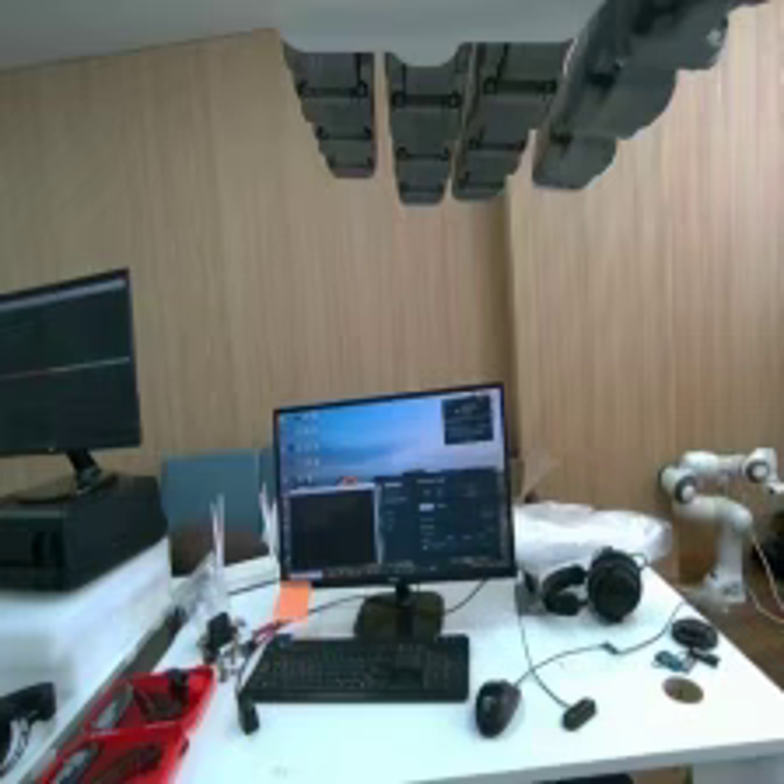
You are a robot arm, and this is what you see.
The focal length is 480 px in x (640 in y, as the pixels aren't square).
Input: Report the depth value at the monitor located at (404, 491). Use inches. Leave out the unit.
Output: 42.9
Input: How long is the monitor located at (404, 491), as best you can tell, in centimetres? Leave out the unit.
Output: 53.4
